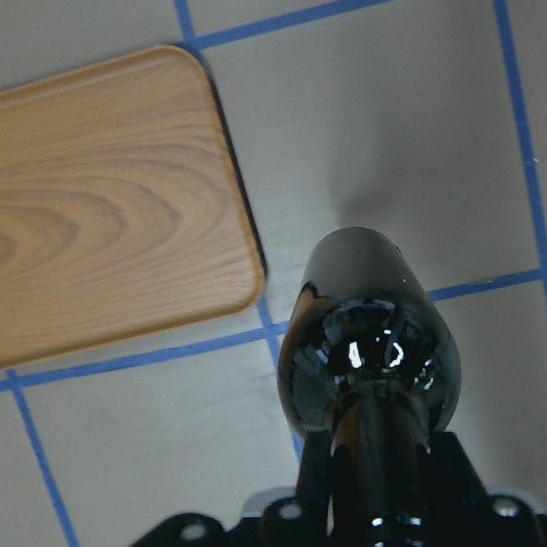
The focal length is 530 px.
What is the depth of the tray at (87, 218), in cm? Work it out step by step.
Real span ≈ 22.7 cm
Edges: (60, 74), (123, 338)
Apparent span = √((123 - 60)² + (338 - 74)²) = 271 px
Depth = focal length × real span / apparent span = 530 × 22.7 / 271 = 44.4 cm
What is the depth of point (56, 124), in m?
0.438
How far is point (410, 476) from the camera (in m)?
0.134
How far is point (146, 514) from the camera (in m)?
0.503
